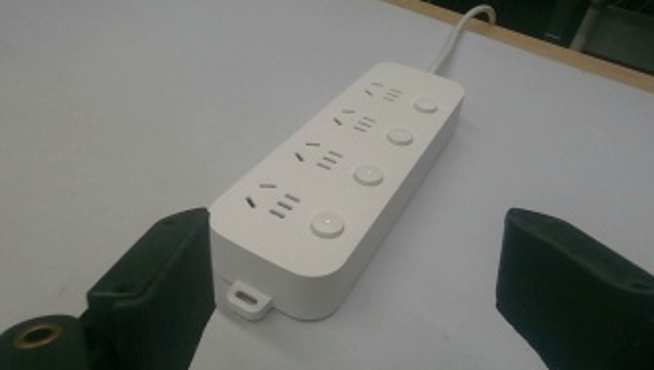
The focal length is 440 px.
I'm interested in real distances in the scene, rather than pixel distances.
Prompt: how far is it point (521, 176) to point (252, 7)
Response: Roughly 325 mm.

Prompt: At which pixel can you see a power strip, and how far away, in mm?
Response: (345, 178), 218 mm

Prompt: Which of point (541, 189) and point (539, 15) is at the greater distance from the camera?
Response: Point (539, 15).

